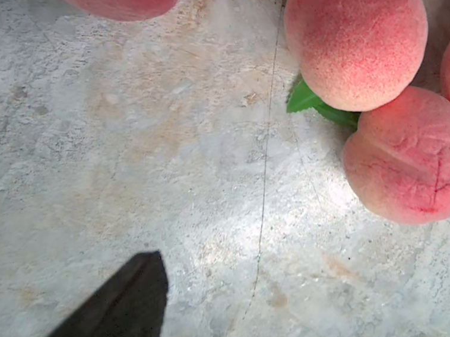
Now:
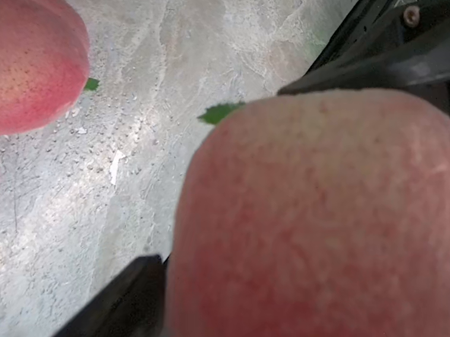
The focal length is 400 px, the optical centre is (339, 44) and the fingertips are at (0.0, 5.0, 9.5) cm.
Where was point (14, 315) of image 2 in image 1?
[417, 279]
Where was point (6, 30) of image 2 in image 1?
out of view
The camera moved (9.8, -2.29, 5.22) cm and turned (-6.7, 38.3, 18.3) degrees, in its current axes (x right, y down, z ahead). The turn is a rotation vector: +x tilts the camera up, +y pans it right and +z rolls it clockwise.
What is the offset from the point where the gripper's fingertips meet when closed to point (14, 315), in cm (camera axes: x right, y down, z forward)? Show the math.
Same point in image 1: (417, 279)
Lens distortion: small
Corrected for the turn = (417, 279) rotated by (6.7, -38.3, -18.3) degrees = (208, 235)
Shift in x = 208 - 14 = 194 px
Pixels from centre = 208 - 339 = -131 px
Depth = (focal length · move right - pixels from centre · move ahead) / shift = (400 · 9.8 - (-131) · 5.22) / 194 = (3920 - (-683.82)) / 194 = 4603.82 / 194 = 23.7 cm
Right of the camera ≈ -19.3 cm
Down from the camera ≈ 15.1 cm
From the fingertips = (right, down, depth) - fingertips = (-19.3, 15.1, 23.7) - (0.0, 5.0, 9.5) = (-19.3, 10.1, 14.2) cm
Would closing now pinch that exact spot? no
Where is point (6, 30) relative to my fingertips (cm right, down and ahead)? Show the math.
Same point in image 1: out of view, so can't triangulate
Estimated depth ≈ 18.8 cm
Right of the camera = (x - centre x) · depth / focal length = (6 - 339) · 18.8 / 400 = -15.7 cm
Down from the camera = (y - centre y) · depth / focal length = (30 - 44) · 18.8 / 400 = -0.7 cm
From the fingertips = (right, down, depth) - fingertips = (-15.7, -0.7, 18.8) - (0.0, 5.0, 9.5) = (-15.7, -5.7, 9.3) cm
Would closing now pinch that exact spot? no
